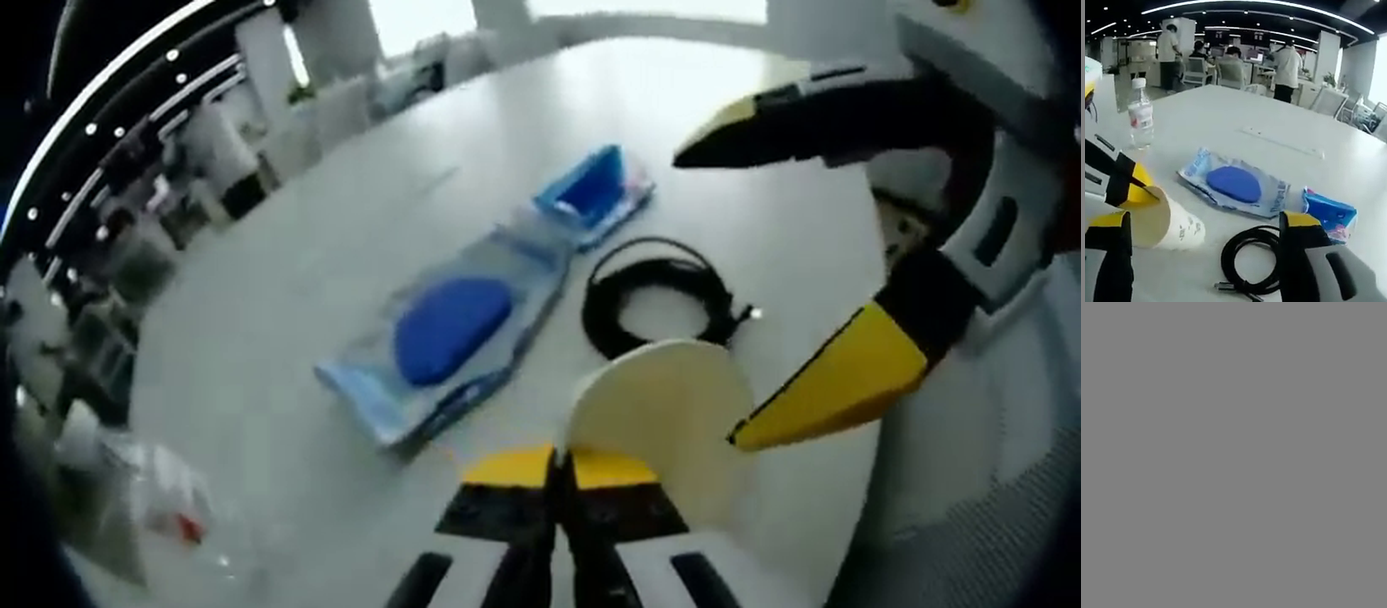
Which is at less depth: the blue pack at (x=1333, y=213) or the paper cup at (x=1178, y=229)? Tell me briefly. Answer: The paper cup sits closer.
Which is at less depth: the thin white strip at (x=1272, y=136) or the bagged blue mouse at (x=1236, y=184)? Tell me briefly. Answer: The bagged blue mouse sits closer.
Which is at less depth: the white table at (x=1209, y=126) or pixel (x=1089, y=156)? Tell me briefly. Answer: Pixel (x=1089, y=156) sits closer.
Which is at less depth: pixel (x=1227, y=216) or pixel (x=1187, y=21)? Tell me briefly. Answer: Pixel (x=1227, y=216) sits closer.
